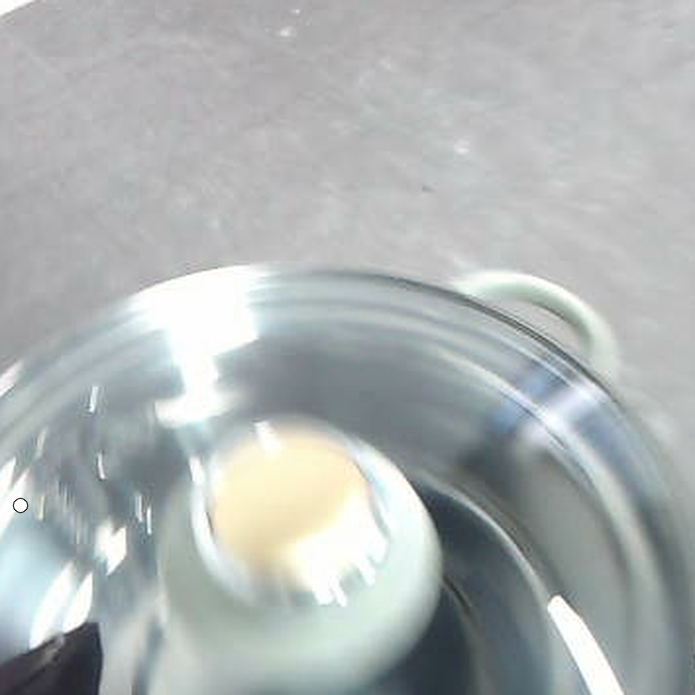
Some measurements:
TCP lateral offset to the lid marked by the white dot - Left 5 in
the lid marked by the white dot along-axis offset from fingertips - 6 in
